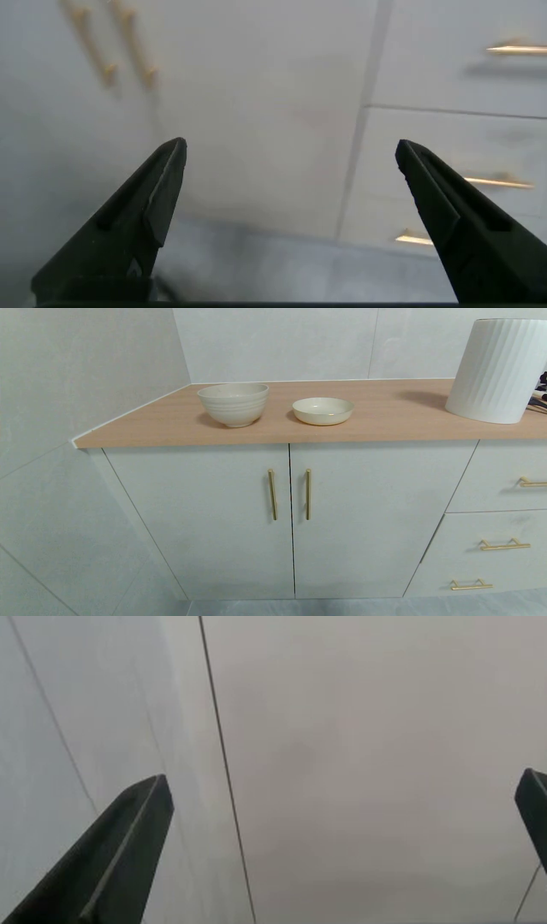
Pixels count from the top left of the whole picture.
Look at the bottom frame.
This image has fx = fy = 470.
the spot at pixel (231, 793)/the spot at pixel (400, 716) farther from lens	the spot at pixel (231, 793)
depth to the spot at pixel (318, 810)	59.3 centimetres
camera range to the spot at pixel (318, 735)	52.4 centimetres
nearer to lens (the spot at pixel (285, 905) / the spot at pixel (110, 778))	the spot at pixel (110, 778)
